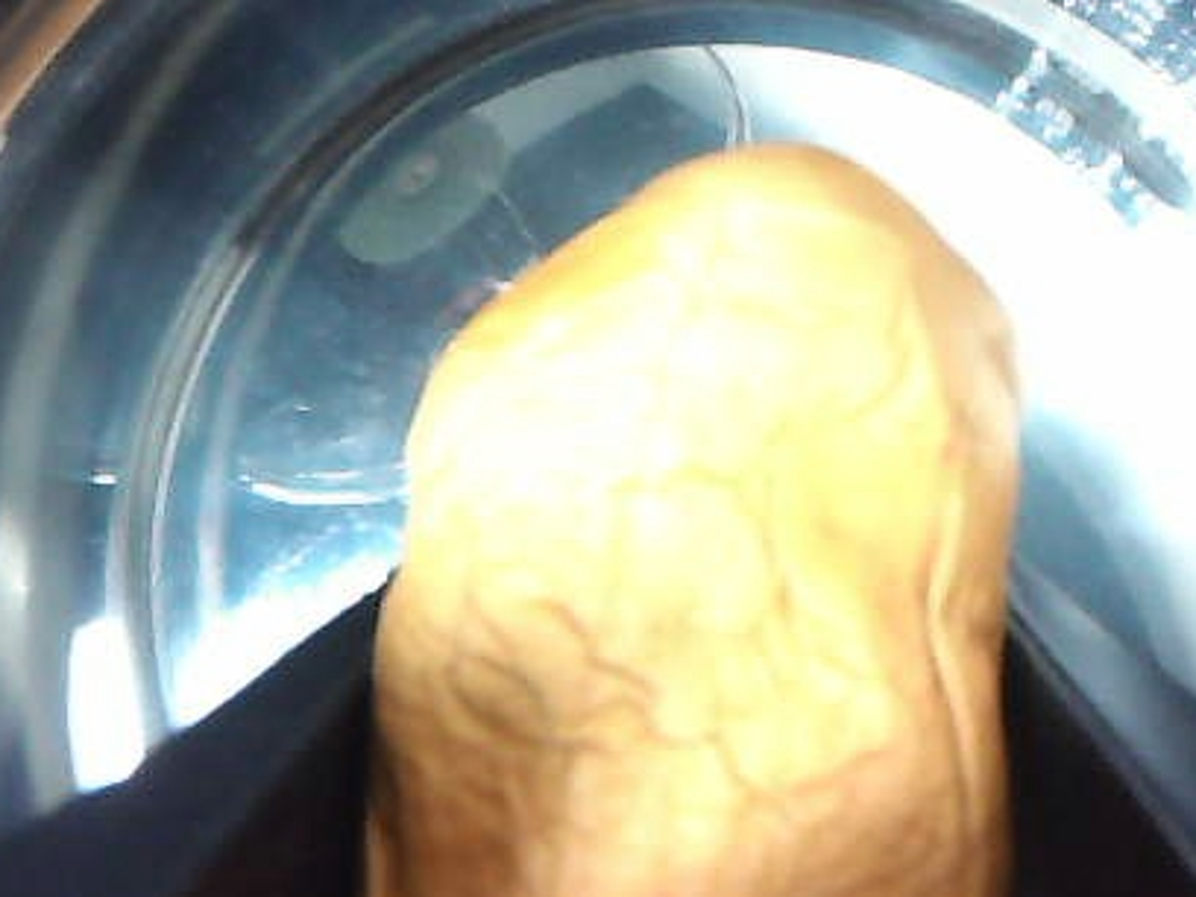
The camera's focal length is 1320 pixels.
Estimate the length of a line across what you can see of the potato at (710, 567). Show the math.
True size ≈ 4.3 cm
Opposite edges: (400, 560), (1007, 574)
Apparent size = √((1007 − 400)² + (574 − 560)²) = 607 px
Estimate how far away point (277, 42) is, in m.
0.156
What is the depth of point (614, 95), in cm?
16.4
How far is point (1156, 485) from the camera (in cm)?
15.4
